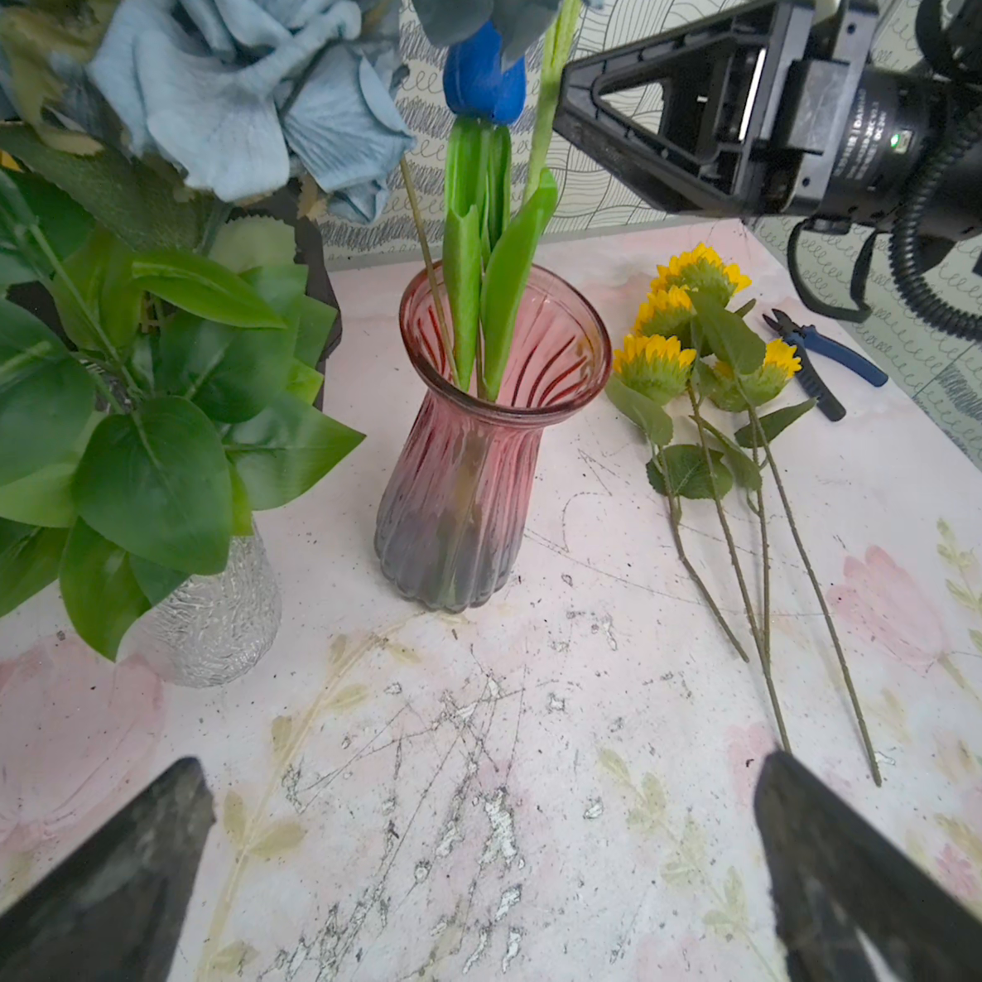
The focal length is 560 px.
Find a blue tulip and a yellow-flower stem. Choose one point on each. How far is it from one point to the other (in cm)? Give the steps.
Blue tulip: at (485, 89), depth ≈ 21.0 cm
Yellow-flower stem: at (689, 387), depth ≈ 54.6 cm
Offset across the image ≈ 20.9 cm
Depth offset = 54.6 - 21.0 = 33.6 cm
Total distance = √(offset across the image² + depth offset²) = √(20.9² + 33.6²) = 39.6 cm
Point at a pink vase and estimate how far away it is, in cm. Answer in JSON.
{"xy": [452, 514], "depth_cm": 31.6}
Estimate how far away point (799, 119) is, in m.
0.20
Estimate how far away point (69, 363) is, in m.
0.15
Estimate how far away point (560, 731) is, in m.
0.38
